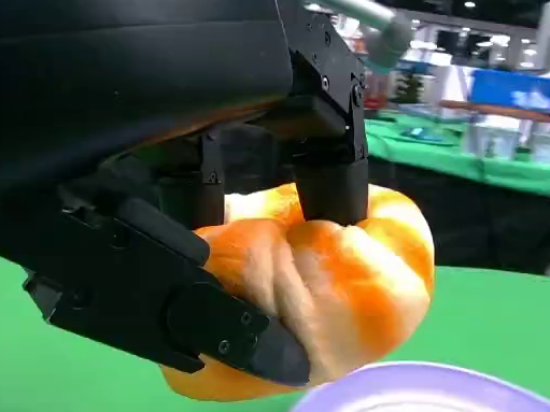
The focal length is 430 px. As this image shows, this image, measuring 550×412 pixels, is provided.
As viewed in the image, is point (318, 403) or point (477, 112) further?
point (477, 112)

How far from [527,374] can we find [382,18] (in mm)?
1292

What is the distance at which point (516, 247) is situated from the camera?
815 mm

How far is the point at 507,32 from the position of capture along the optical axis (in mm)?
4875

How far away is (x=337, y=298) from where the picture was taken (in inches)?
5.01

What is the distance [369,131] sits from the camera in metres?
0.87

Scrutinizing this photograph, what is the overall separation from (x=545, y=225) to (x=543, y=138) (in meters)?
0.17

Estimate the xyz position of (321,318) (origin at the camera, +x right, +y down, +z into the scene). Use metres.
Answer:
(0.014, 0.034, 0.125)

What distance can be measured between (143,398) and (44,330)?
10.2 centimetres

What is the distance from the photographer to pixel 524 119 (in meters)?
0.86

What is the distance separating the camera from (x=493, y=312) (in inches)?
15.05

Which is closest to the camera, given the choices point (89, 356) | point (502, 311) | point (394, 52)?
point (89, 356)

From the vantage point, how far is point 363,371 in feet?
0.82

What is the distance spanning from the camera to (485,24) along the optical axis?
191.19 inches

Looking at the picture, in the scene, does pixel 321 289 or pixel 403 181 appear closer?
pixel 321 289

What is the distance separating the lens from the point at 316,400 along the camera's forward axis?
8.96 inches

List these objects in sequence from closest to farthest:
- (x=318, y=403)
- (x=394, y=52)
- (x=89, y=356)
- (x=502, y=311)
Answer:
(x=318, y=403) → (x=89, y=356) → (x=502, y=311) → (x=394, y=52)

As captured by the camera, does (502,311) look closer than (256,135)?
Yes

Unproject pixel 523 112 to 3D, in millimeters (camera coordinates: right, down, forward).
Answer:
(511, -194, 842)

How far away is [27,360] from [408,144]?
0.73 m

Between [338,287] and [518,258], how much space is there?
33.06 inches

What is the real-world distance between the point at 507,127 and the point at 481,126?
0.196 feet

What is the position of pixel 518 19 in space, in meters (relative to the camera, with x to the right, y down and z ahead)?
(2.867, -2.210, 4.833)
